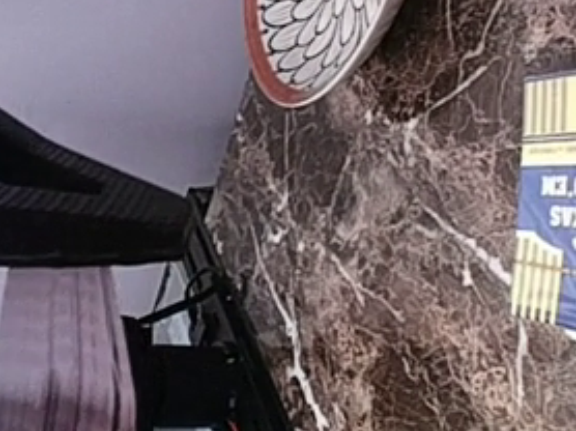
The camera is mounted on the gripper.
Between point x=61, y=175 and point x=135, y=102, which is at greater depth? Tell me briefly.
Point x=135, y=102 is further.
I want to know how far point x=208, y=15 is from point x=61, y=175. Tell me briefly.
~487 mm
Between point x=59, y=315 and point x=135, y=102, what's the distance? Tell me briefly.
Roughly 529 mm.
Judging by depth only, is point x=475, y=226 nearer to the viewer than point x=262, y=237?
yes
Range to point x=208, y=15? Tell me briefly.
Approximately 578 mm.
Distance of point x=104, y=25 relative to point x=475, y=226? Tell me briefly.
My estimate is 368 mm.
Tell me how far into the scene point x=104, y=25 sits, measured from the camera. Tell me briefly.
Point x=104, y=25 sits about 550 mm away.
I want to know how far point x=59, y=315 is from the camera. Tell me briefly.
Looks like 90 mm.
